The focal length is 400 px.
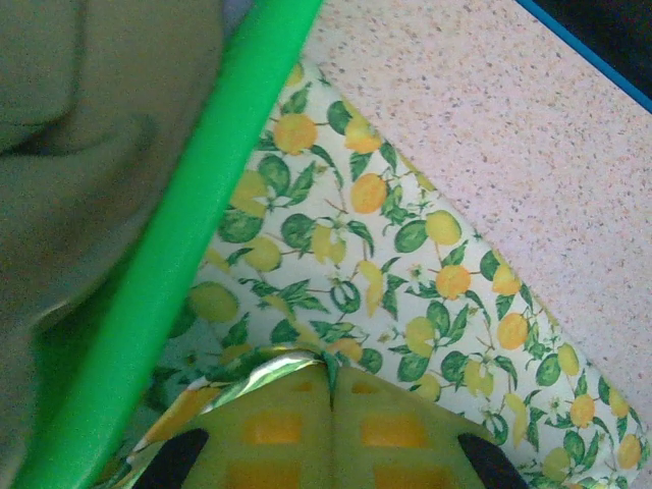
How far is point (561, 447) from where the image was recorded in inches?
10.76

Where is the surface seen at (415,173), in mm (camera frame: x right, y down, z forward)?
(54, -43, 242)

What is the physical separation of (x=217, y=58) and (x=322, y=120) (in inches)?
3.02

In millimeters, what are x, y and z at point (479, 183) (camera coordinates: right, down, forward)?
(99, -39, 256)

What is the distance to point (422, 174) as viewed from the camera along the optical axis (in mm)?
243

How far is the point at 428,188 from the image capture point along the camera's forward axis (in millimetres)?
245

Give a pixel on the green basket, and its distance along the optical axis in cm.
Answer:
(204, 233), 11.5 cm

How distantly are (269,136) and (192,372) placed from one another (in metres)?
0.13

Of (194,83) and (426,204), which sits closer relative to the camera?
(194,83)

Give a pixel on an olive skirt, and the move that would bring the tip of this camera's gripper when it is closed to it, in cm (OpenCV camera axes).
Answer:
(82, 153), offset (-8.2, -6.4, 3.7)

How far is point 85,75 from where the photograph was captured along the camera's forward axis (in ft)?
0.45

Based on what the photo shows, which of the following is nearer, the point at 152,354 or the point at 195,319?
the point at 152,354

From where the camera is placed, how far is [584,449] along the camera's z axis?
0.919 feet

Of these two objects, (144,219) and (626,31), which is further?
(626,31)

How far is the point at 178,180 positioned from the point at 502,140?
0.723 ft

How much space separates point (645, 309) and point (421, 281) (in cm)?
19.9

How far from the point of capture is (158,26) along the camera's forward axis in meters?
0.15

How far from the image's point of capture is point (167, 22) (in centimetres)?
15.0

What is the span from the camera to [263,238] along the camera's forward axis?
0.710ft
